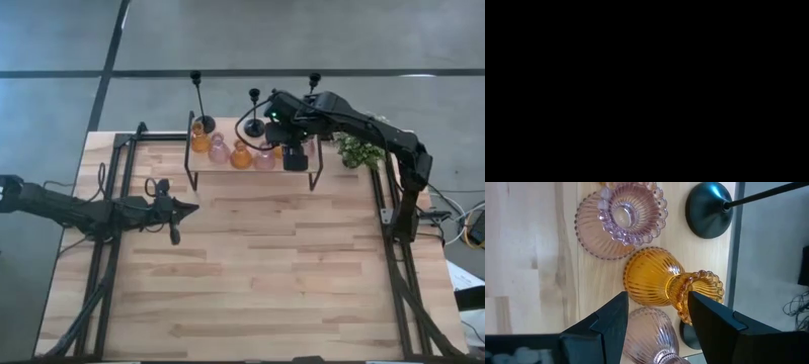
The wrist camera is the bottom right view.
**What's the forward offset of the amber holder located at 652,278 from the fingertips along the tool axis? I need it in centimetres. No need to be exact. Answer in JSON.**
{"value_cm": 5}

